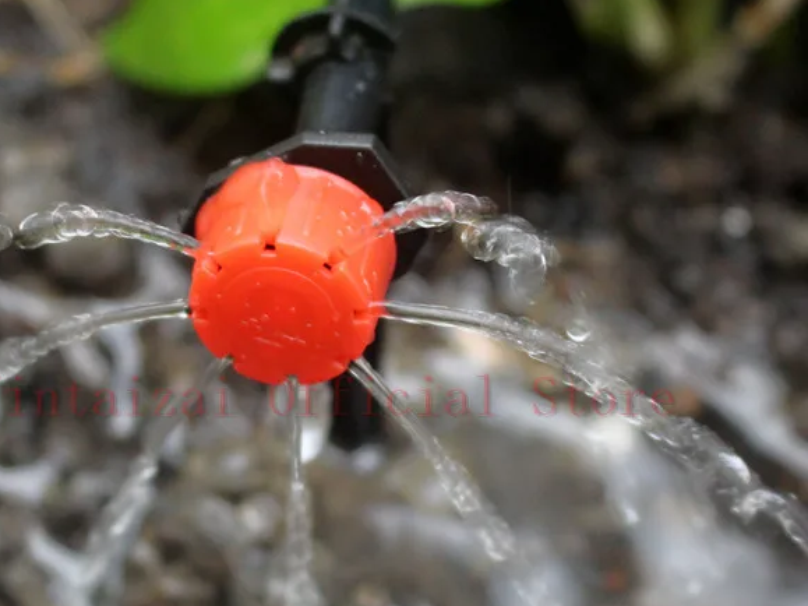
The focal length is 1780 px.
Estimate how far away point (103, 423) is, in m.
0.178
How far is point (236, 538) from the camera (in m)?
0.168
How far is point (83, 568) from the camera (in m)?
0.169
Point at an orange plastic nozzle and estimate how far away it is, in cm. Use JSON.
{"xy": [289, 274], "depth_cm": 12.3}
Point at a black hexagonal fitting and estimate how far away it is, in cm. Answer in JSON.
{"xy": [335, 161], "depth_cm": 13.2}
